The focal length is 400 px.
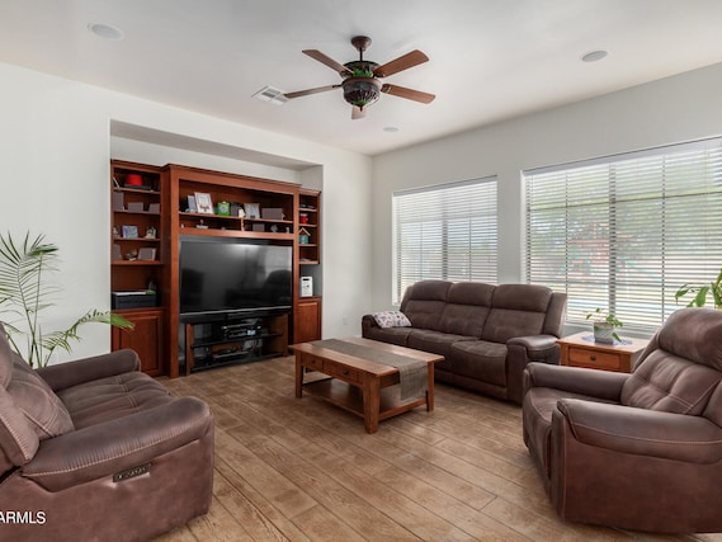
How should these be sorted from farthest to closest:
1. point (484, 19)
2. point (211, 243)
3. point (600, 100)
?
point (211, 243)
point (600, 100)
point (484, 19)

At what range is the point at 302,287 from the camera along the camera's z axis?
18.8ft

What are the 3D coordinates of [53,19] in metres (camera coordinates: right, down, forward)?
(-2.14, -1.75, 2.77)

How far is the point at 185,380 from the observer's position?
4.28 meters

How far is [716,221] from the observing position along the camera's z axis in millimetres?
3422

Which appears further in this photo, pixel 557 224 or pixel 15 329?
pixel 557 224

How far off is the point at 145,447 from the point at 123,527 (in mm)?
330

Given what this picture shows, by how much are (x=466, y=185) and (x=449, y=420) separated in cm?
322

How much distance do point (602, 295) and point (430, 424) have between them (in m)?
2.37

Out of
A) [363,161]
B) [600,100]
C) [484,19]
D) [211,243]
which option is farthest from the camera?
[363,161]

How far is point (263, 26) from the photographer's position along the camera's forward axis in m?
2.80

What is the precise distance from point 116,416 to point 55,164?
2.87 meters

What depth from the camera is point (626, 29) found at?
9.22 ft

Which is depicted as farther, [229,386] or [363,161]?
[363,161]

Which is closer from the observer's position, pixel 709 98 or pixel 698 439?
pixel 698 439

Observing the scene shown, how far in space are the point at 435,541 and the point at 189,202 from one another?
424 centimetres

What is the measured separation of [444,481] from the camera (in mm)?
2297

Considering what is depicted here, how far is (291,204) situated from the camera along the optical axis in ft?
18.1

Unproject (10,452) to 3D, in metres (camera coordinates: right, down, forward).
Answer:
(-1.26, 0.65, 1.43)

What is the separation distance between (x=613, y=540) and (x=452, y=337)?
99.3 inches

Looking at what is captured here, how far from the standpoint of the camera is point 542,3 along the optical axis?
99.4 inches

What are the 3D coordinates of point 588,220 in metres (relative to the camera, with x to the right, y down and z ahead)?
(2.39, -0.54, 4.16)

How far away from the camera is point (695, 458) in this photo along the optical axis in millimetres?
1679
